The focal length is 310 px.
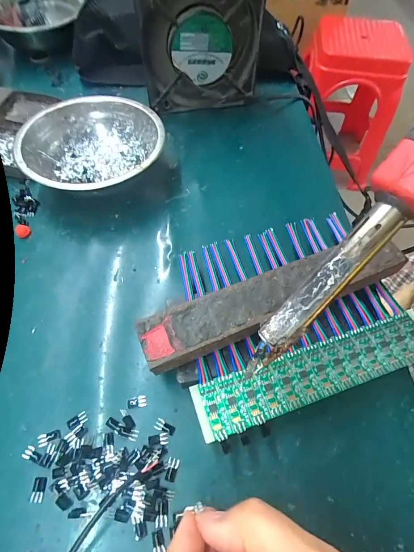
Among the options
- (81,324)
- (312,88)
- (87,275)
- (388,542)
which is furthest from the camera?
(312,88)

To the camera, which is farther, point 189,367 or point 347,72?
point 347,72

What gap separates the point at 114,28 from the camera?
0.35 meters

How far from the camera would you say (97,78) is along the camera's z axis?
0.38 meters

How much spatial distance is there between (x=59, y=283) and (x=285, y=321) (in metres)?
0.18

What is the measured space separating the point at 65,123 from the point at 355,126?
5.035 feet

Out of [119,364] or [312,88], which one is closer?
[119,364]

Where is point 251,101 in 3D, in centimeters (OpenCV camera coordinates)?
(5.2, -20.0, 35.9)

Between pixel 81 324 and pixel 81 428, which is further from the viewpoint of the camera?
pixel 81 324

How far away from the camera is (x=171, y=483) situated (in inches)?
7.04

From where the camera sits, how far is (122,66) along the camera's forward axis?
38.3 cm

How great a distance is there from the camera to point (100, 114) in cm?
31.5

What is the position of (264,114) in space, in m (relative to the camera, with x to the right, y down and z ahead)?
(0.066, -0.188, 0.364)

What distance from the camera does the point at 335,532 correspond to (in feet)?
0.56

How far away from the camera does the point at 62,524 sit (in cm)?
16.9

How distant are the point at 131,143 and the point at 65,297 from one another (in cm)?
17.3

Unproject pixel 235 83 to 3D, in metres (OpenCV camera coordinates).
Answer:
(0.032, -0.214, 0.348)

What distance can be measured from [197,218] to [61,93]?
0.844 feet

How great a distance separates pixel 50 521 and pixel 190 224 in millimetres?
221

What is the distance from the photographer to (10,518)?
17.0 centimetres

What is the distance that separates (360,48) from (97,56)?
121.9 cm

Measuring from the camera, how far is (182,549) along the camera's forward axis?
12.9cm

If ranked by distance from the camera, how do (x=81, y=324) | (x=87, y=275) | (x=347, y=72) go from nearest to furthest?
(x=81, y=324)
(x=87, y=275)
(x=347, y=72)
